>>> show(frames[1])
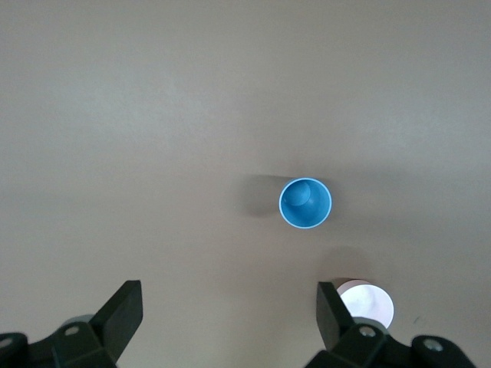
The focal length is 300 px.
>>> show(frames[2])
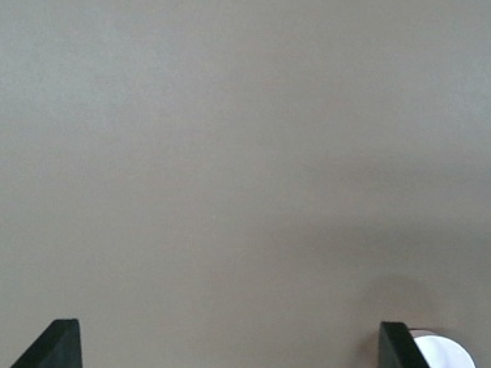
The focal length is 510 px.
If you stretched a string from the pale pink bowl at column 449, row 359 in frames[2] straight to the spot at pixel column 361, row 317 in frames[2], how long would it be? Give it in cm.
I'd say 11.4cm.

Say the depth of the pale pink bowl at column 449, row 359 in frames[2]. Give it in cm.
Around 60.8cm.

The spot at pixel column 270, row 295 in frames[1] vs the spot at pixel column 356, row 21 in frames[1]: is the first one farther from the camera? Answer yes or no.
yes

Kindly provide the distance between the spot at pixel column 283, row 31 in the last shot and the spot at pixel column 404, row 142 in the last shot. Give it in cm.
19.6cm or so.

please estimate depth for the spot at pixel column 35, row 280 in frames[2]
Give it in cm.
Roughly 62.9cm.

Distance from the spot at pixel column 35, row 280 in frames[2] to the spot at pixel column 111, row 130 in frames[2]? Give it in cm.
Roughly 20.6cm in a straight line.

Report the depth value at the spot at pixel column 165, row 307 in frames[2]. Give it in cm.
Its depth is about 63.3cm.

